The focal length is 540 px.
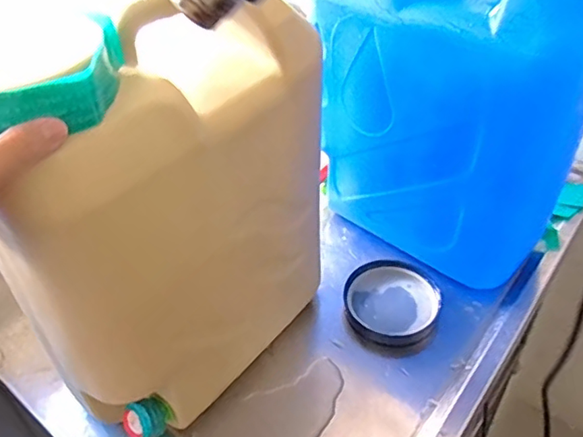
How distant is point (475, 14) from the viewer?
1.750 feet

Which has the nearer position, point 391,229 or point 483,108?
point 483,108

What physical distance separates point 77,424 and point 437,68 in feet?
1.817

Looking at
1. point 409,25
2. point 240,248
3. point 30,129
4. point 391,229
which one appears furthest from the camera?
point 391,229

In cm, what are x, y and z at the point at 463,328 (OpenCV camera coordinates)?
(21.4, 13.7, 68.5)

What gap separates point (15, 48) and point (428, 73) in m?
0.943

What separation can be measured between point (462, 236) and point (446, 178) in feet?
0.277

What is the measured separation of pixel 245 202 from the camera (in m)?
0.466

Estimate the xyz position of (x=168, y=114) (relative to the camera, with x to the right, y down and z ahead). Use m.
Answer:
(-0.085, -0.072, 0.372)

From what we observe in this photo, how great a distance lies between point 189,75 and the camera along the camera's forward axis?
51.8 centimetres

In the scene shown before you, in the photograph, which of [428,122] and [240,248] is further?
[428,122]

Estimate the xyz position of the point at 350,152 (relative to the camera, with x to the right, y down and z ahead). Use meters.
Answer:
(0.077, -0.088, 0.715)

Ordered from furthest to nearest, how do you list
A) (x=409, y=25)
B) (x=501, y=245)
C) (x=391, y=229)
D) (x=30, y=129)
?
1. (x=391, y=229)
2. (x=501, y=245)
3. (x=409, y=25)
4. (x=30, y=129)

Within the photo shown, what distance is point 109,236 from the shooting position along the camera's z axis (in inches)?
14.30

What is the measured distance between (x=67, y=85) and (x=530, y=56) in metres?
0.400

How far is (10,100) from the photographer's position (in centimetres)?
30.7

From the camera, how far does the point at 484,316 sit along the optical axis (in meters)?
0.697

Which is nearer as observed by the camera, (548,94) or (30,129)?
(30,129)

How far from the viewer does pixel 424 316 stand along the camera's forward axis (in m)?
0.683

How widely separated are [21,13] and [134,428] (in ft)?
3.175

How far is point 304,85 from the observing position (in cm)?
49.1

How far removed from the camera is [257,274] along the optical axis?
533mm

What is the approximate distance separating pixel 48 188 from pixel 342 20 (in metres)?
0.405
